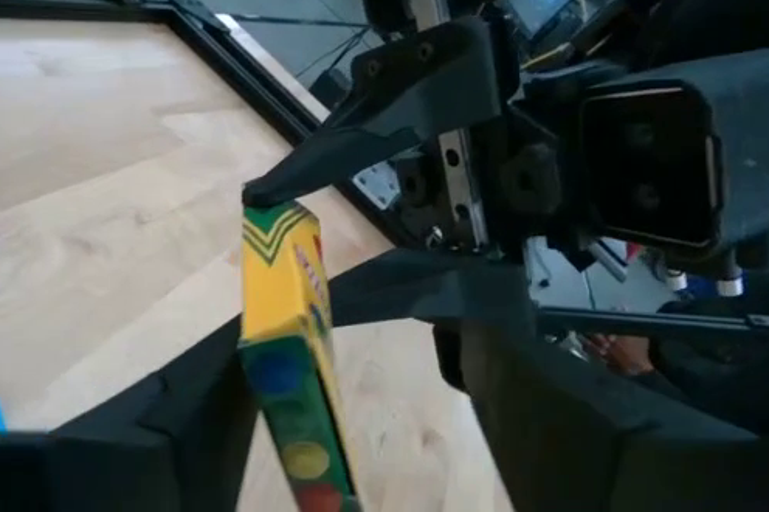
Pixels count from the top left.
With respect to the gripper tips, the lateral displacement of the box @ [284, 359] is 1.4 centimetres to the left.
